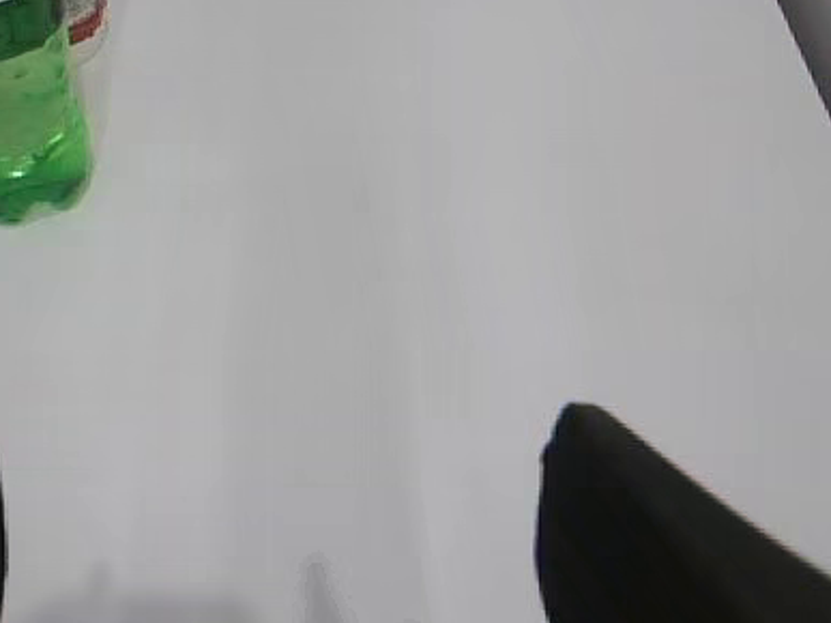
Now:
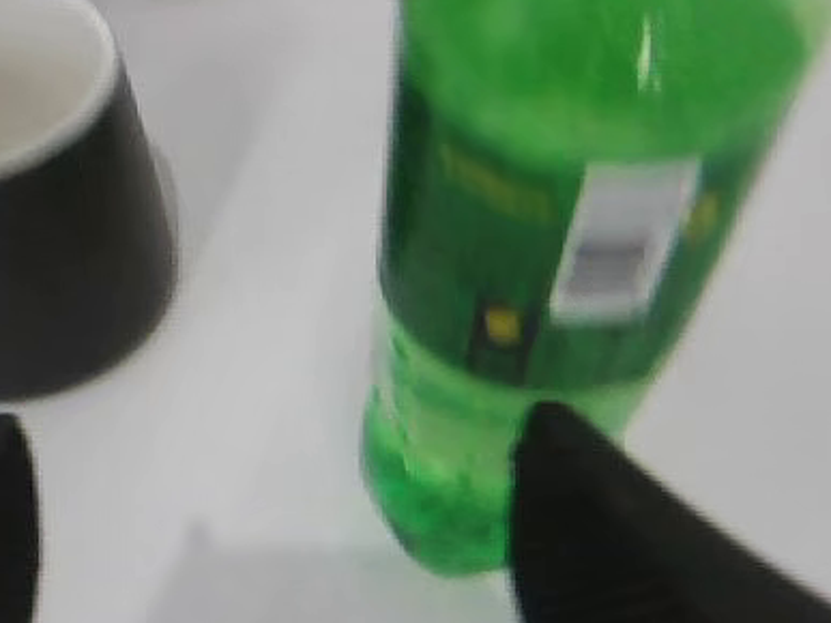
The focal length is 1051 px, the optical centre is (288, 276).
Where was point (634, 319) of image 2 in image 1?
[10, 3]
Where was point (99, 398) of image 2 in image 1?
out of view
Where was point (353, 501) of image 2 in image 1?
out of view
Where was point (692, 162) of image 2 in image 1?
out of view
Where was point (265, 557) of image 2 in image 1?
out of view
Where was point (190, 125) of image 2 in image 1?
out of view
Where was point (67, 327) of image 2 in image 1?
out of view
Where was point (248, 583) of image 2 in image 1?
out of view
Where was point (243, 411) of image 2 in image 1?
out of view
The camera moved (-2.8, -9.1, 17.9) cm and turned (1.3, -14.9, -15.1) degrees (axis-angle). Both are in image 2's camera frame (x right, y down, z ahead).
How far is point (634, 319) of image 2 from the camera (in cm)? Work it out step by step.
Match in image 1: (10, 3)
Lens distortion: small
Without the rotation = (10, 3) rotated by (-1.3, 14.9, 15.1) degrees = (362, 9)
Shift in y = 9 - 319 = -310 px
Pixels from centre = 9 - 276 = -267 px
Depth = (focal length × move down - pixels from centre × move ahead) / shift = (1051 × (-9.1) - (-267) × 17.9) / (-310) = (-9564.1 - (-4779.3)) / (-310) = -4784.8 / (-310) = 15.4 cm
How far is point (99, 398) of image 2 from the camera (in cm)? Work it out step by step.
Match in image 1: out of view, so can't triangulate
Depth by eye ≈ 26.8 cm
